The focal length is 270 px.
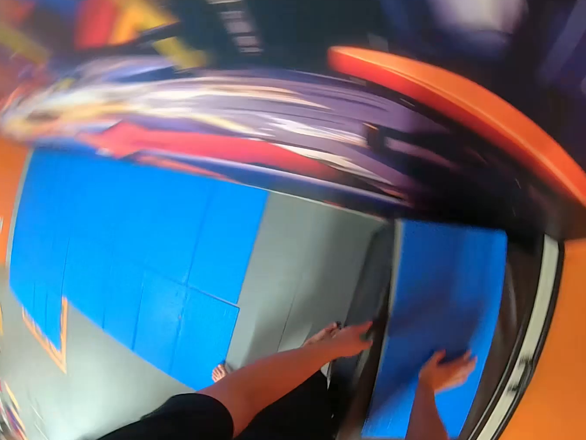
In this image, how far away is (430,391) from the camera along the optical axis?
1.644 ft

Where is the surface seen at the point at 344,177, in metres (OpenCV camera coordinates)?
(0.169, -0.139, 0.859)

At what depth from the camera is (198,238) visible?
1423 millimetres

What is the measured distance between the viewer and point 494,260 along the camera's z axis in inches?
22.58

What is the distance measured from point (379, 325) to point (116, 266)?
172.2 centimetres

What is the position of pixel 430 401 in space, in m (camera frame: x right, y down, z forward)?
(0.345, 0.428, 0.474)

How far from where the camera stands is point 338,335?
1.685ft

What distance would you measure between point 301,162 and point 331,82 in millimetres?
617

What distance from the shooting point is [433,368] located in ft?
1.782

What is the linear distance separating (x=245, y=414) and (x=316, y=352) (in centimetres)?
18.4

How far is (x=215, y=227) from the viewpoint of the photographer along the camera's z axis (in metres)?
1.410

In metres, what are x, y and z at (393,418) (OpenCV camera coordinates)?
(0.293, 0.544, 0.554)

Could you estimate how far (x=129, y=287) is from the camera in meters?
1.498

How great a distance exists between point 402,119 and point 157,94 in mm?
532

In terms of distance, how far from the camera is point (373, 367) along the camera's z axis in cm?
62.4

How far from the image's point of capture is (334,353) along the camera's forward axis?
48.0 centimetres
